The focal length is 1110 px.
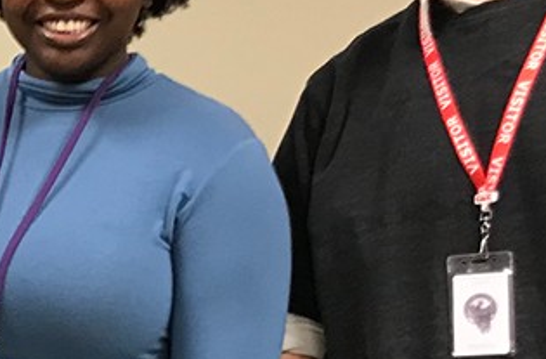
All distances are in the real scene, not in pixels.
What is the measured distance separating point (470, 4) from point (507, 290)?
392 mm

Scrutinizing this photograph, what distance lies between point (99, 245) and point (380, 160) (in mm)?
399

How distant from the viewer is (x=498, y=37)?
1.51 metres

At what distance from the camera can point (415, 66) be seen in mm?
1566

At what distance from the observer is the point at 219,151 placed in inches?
59.7

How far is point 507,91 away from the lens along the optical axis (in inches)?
58.3

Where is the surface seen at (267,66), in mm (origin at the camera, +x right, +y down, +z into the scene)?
(-17, -338, 3346)

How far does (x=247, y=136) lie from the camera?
1.56 metres

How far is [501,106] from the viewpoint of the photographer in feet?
4.84

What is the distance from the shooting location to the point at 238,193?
149cm

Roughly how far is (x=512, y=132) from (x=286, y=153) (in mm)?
375

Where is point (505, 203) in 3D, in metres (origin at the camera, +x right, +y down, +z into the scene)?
(0.29, 0.03, 1.45)

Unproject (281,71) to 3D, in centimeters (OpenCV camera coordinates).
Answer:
(2, -32, 335)

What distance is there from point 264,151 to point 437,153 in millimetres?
242

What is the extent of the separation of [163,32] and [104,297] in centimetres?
202

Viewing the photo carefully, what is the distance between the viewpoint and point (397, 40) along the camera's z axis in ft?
5.31

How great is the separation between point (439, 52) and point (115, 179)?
477 mm

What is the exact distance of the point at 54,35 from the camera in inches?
61.7
